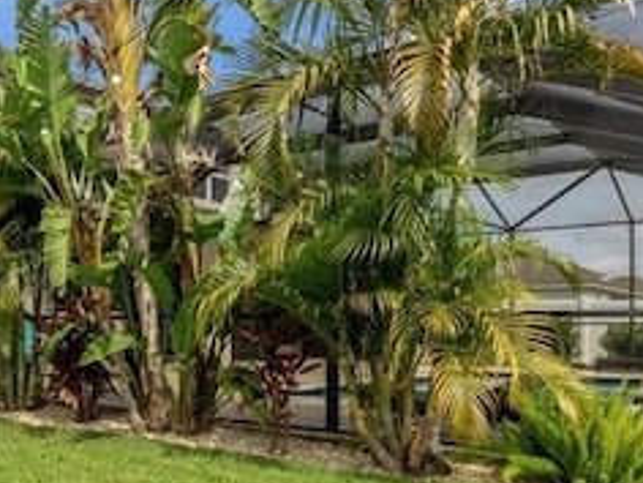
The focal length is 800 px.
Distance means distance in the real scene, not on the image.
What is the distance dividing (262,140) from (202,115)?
65.4 inches

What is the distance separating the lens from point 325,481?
567 centimetres

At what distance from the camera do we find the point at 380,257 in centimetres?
585

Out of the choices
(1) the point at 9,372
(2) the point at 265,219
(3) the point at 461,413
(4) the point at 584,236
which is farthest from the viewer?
(4) the point at 584,236

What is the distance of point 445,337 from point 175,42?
3474mm

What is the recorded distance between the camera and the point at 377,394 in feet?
20.3

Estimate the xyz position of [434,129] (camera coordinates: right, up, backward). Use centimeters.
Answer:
(75, 76, -598)

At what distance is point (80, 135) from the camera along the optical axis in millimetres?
7698

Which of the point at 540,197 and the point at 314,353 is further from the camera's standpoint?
the point at 540,197

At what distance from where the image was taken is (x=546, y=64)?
672 centimetres

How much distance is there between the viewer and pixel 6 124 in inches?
295

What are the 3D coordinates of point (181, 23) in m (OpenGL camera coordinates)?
(-1.25, 1.86, -7.07)

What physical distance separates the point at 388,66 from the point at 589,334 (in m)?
4.54

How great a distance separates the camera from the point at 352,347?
6311mm

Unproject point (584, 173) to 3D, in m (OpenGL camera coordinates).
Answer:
(3.39, 0.84, -11.55)

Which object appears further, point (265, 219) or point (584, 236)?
point (584, 236)

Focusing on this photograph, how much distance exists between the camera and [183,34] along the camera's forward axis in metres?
7.06

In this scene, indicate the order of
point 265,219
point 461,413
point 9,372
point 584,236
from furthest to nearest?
point 584,236, point 9,372, point 265,219, point 461,413

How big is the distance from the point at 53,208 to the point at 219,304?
2102mm

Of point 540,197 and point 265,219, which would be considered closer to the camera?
point 265,219

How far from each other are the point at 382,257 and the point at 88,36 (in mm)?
3979

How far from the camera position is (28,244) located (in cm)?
822

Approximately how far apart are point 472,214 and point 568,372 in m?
1.27
